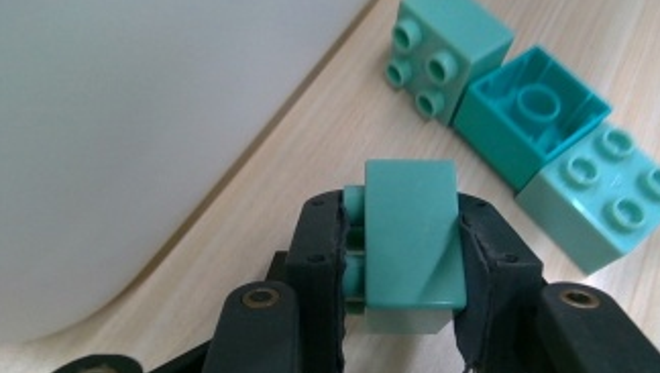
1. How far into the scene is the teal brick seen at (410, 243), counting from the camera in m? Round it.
0.08 meters.
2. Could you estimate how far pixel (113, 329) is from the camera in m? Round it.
0.12 meters.
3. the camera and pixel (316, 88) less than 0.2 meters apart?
Yes.
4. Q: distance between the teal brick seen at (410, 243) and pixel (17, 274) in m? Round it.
0.07 meters.
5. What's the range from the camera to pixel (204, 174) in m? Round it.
0.12 meters.
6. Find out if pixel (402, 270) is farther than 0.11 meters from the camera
No.
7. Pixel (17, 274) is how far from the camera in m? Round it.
0.08 meters.
